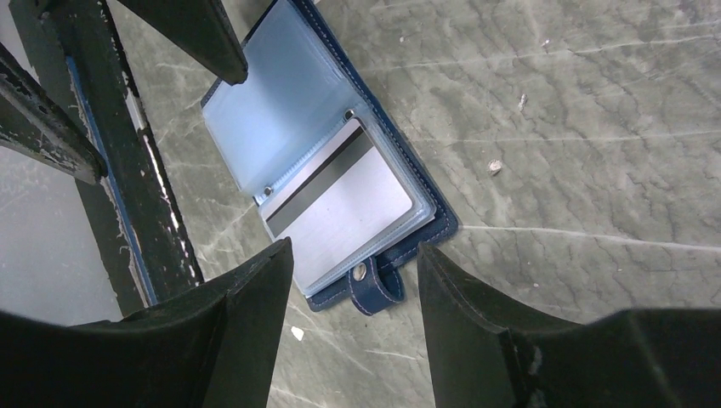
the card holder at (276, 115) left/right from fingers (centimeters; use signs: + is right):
-4.5
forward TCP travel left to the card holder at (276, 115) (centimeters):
8.6
